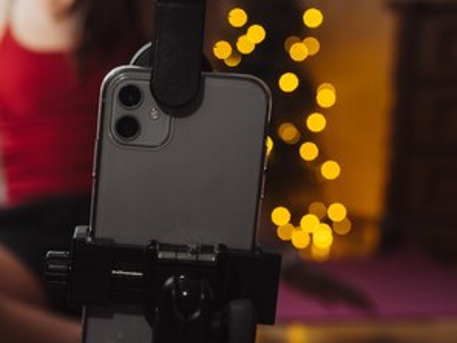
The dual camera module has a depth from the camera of 82 centimeters.
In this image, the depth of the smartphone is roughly 82 centimeters.
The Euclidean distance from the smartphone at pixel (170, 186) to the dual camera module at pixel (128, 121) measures 4 centimeters.
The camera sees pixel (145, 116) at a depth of 82 centimeters.
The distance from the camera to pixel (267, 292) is 83 centimeters.
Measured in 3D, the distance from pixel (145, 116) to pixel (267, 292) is 10 centimeters.
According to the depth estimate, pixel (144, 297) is 83 centimeters from the camera.
